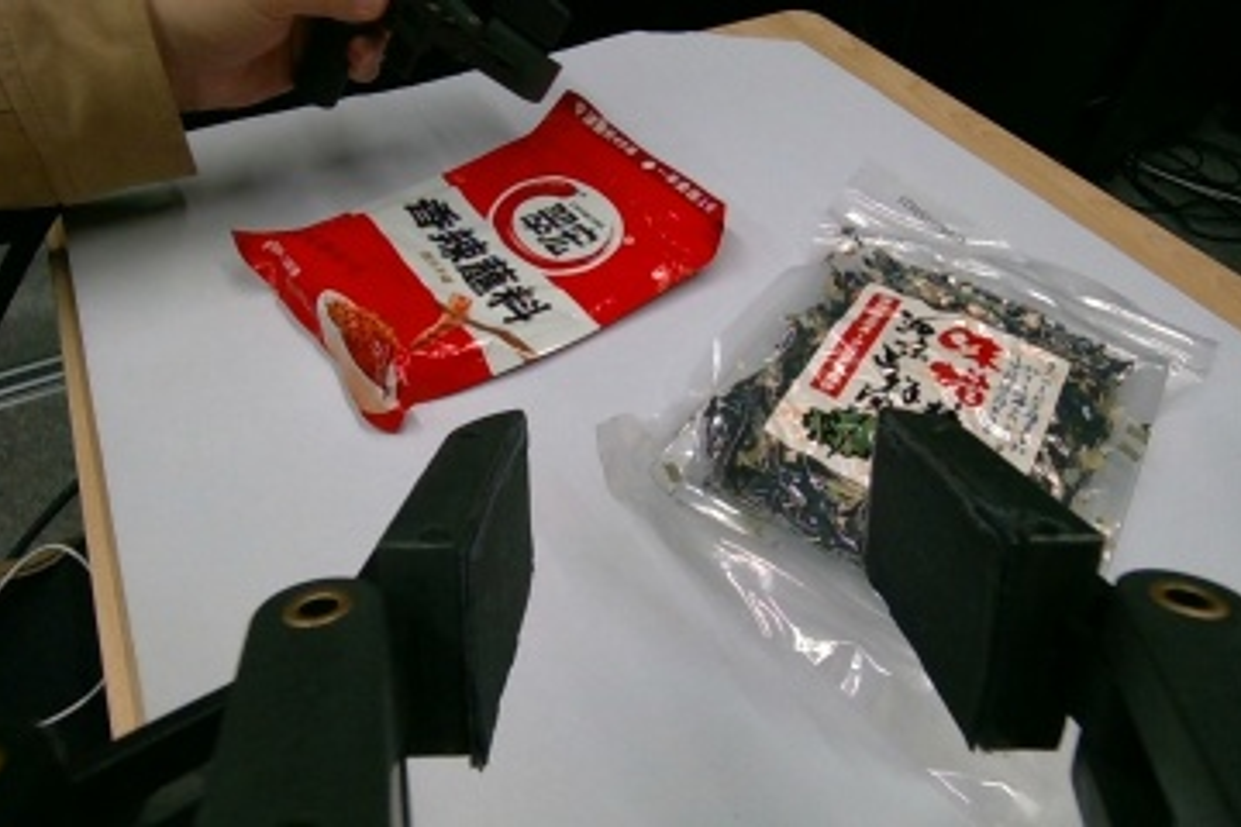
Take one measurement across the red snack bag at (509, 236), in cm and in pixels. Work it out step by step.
Actual size ≈ 21.2 cm
Edge pixels: (310, 333), (664, 162)
Apparent size = √((664 − 310)² + (333 − 162)²) = 393 px
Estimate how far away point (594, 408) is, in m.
0.33
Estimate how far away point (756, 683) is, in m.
0.26
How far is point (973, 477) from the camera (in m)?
0.08
